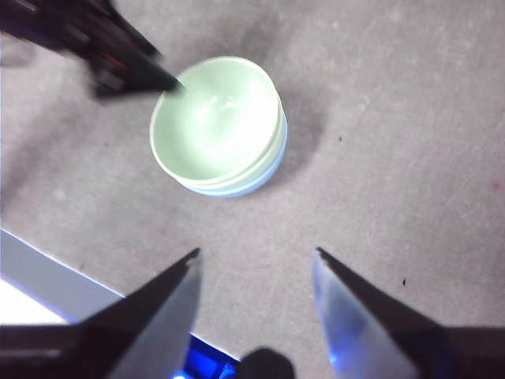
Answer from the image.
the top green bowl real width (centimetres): 13.4
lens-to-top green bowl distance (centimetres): 40.8
